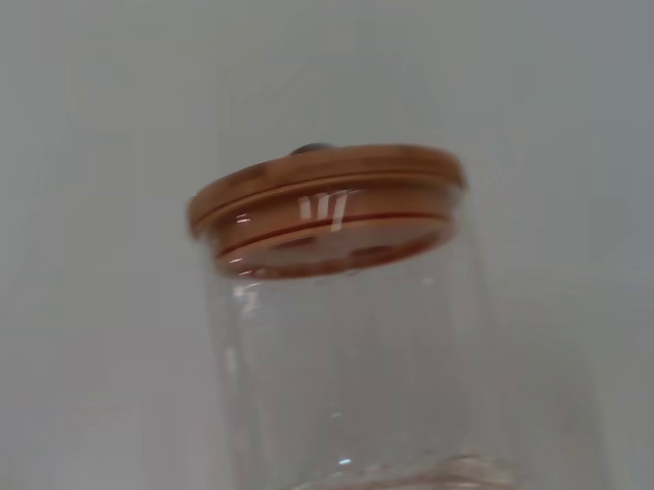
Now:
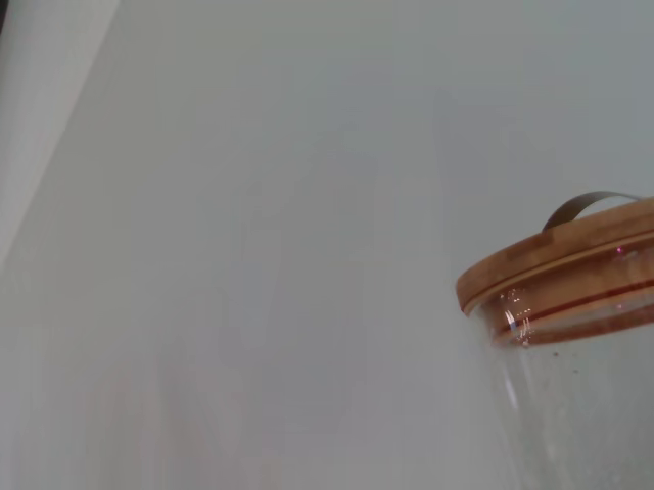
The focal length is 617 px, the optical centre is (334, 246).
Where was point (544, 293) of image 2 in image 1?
[258, 221]
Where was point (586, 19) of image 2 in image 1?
out of view
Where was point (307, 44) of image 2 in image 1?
out of view
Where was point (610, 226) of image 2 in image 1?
[316, 164]
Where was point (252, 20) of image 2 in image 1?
out of view
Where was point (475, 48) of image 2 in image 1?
out of view
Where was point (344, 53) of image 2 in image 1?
out of view
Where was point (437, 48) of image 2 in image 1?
out of view
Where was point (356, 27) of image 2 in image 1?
out of view
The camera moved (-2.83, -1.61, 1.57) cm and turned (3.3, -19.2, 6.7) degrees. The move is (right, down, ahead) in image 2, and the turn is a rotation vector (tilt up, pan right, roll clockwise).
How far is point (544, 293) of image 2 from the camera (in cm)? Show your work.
Match in image 1: (258, 221)
Lens distortion: small
Corrected for the turn = (258, 221) rotated by (-3.3, 19.2, -6.7) degrees = (466, 254)
Shift in x = 466 − 544 = -78 px
Pixels from centre = 466 − 334 = 132 px
Depth = (focal length × move right − pixels from centre × move ahead) ÷ shift = (617 × (-2.83) − 132 × 1.57) ÷ (-78) = (-1746.11 − 207.24) ÷ (-78) = -1953.35 ÷ (-78) = 25.0 cm
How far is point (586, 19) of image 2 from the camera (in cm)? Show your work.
Match in image 1: out of view, so can't triangulate
Depth ≈ 33.8 cm
